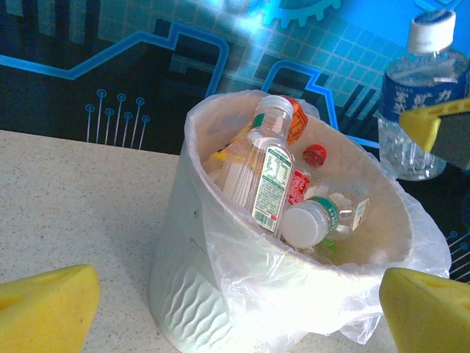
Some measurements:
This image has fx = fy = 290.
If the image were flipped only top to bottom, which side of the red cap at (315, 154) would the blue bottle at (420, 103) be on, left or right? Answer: right
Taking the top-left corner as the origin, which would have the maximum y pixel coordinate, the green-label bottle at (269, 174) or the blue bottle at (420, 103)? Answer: the green-label bottle
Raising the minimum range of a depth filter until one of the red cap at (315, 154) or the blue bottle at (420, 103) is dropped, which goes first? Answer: the blue bottle
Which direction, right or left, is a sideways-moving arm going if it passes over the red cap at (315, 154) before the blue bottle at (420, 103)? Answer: right
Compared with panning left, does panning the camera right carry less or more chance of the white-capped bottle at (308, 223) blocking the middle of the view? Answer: more
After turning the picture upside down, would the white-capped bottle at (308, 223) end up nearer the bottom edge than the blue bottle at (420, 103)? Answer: no
